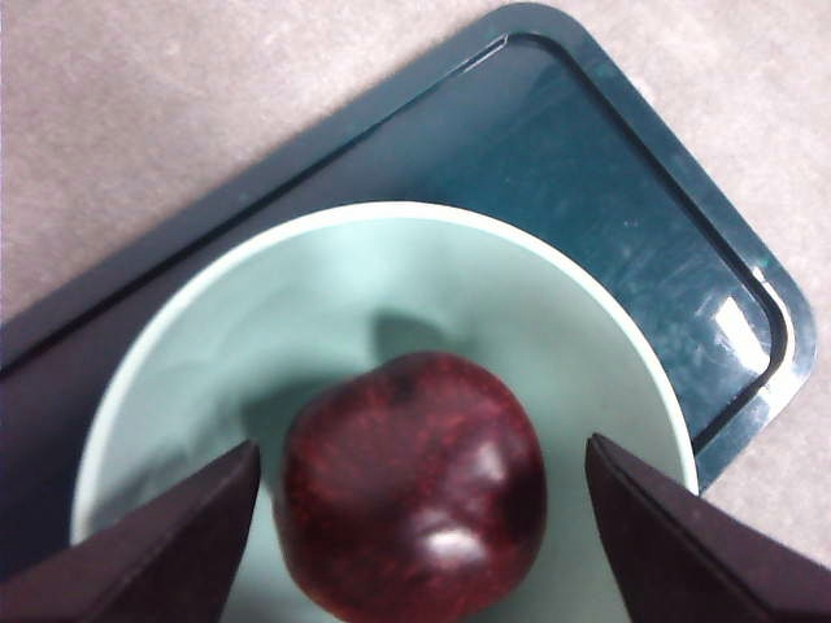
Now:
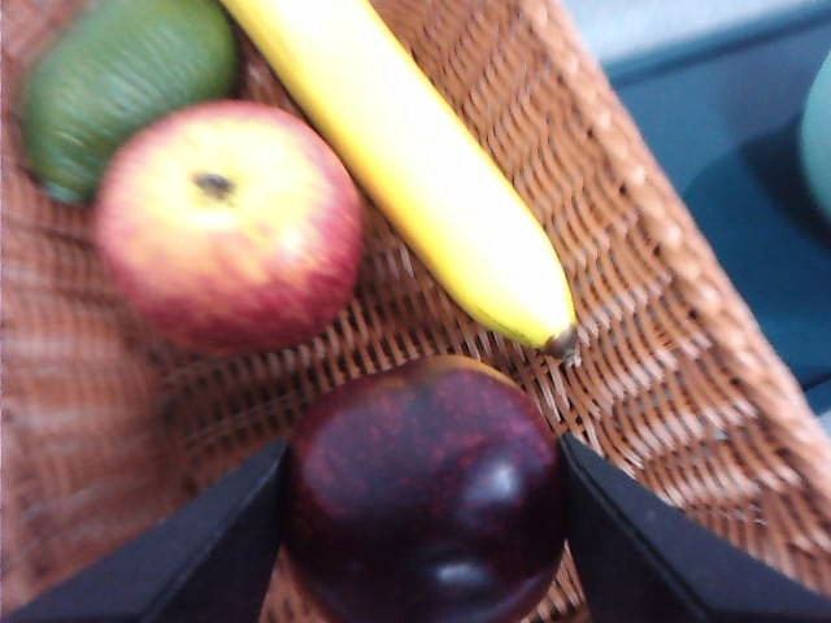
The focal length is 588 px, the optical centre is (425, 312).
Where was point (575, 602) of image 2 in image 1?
out of view
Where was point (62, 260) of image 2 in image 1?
out of view
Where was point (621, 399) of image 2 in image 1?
out of view
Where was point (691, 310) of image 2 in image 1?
out of view
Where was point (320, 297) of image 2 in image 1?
out of view
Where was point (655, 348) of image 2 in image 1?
out of view
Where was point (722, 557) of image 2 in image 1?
on the gripper
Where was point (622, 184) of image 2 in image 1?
out of view
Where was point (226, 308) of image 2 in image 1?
out of view
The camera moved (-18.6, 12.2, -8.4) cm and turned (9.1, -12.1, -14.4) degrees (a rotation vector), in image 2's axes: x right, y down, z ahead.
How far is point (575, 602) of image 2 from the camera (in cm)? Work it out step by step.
Same point in image 1: out of view, so can't triangulate
Depth by eye ≈ 18.0 cm
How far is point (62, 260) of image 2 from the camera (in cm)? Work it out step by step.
Same point in image 1: out of view, so can't triangulate
Depth by eye ≈ 18.2 cm
